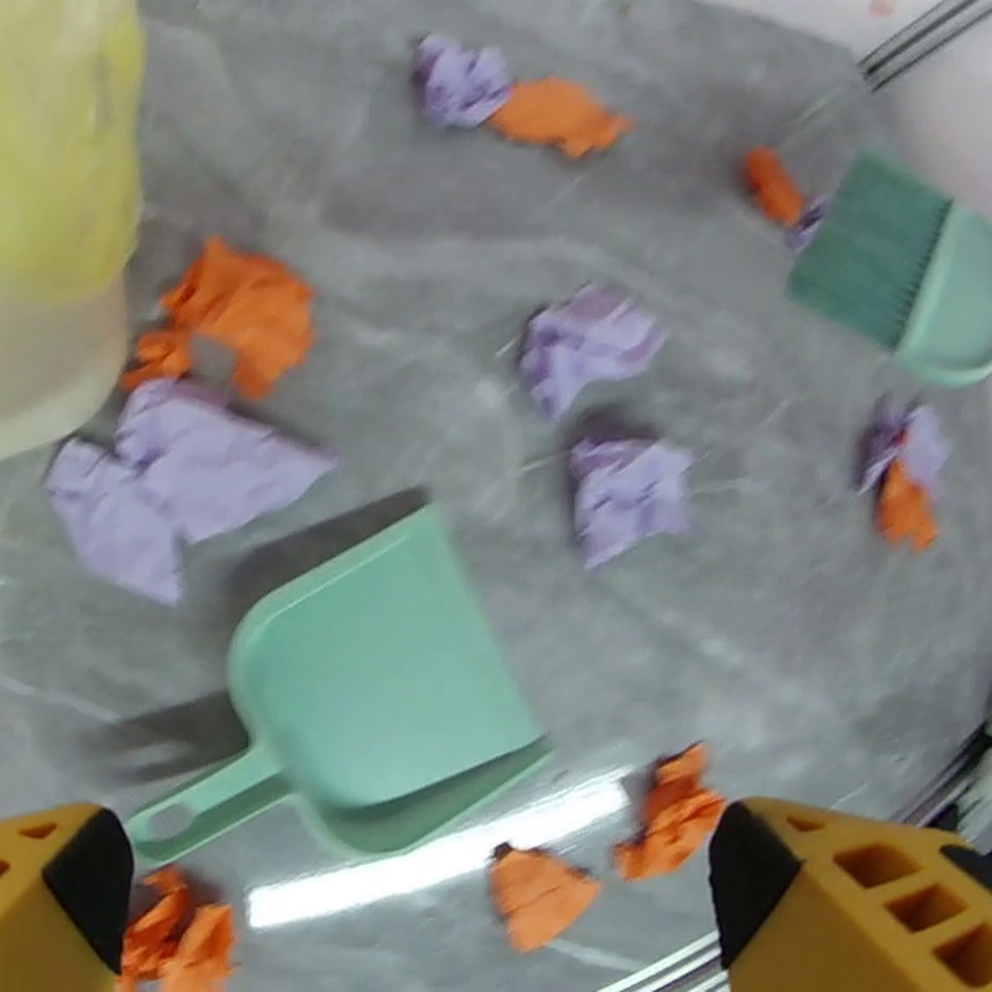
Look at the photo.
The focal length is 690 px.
[request] A scan reads the image's pixels row by row starting from the top. Which does it reach first, the mint-green plastic dustpan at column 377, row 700 or the lavender scrap at column 464, row 84?
[reply] the lavender scrap
[request] To check whether a tray fits between them, you run a ruler from the orange scrap at column 681, row 811 toward the lavender scrap at column 464, row 84. Which way in the picture does it point, left or right?
[reply] left
[request] In the camera image, if the gripper moves a little to the right, is it moving toward or away from the orange scrap at column 681, row 811?
[reply] toward
[request] If a printer prints this photo starting from its top edge, which of the mint-green plastic dustpan or the lavender scrap at column 464, row 84 gets printed first?
[reply] the lavender scrap
